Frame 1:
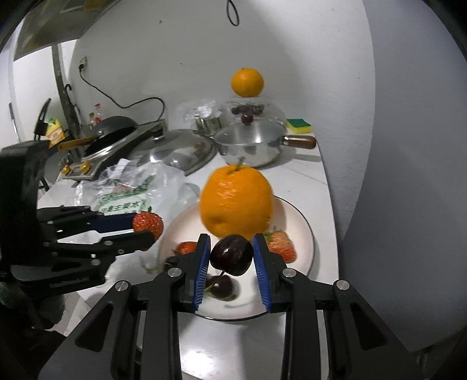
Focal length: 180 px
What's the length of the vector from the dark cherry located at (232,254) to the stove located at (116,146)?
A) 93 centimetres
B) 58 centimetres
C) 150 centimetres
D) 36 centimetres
B)

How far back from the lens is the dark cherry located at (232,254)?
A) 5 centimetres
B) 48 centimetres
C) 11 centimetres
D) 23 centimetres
C)

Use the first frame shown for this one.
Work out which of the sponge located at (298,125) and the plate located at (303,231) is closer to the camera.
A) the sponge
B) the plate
B)

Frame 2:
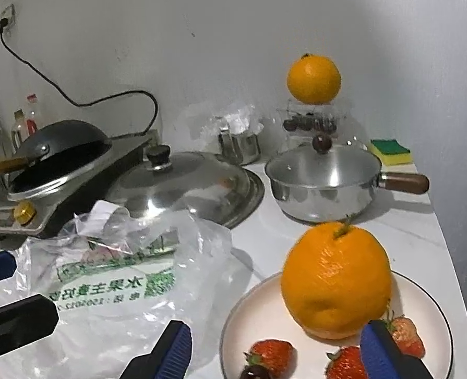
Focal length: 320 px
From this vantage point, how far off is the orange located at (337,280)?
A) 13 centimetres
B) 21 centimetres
B)

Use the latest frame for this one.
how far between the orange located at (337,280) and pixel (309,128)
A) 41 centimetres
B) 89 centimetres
A)

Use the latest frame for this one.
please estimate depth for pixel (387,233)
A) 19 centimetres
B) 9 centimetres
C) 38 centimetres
C)

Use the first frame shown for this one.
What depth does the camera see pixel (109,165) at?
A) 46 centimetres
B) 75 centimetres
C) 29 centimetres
A)

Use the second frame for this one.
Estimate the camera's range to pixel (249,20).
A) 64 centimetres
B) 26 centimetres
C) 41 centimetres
A)

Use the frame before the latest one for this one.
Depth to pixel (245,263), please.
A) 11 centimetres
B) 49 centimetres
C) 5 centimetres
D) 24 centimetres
A)

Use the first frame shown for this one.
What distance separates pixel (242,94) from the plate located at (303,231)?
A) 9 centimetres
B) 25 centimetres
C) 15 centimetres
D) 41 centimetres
D)

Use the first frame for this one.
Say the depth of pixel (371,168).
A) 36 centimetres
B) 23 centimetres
A)

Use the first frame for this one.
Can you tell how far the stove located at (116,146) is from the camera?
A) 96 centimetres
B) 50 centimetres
B)

